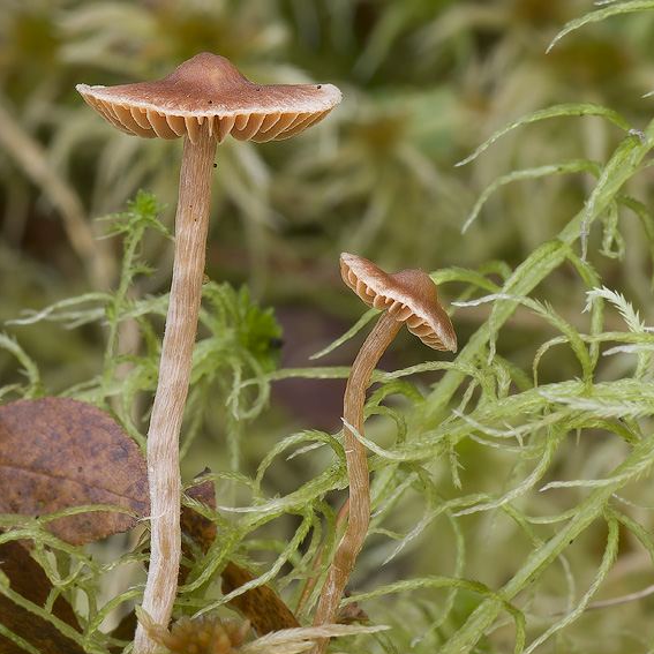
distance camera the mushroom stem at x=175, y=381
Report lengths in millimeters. 117 mm
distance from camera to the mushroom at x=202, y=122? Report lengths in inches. 4.5 in
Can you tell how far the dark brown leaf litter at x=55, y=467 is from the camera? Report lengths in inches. 4.9 in
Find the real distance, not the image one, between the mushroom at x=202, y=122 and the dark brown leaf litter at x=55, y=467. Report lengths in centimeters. 3.6 cm
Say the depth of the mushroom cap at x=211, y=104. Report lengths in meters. 0.108 m
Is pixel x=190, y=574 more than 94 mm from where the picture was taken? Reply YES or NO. YES
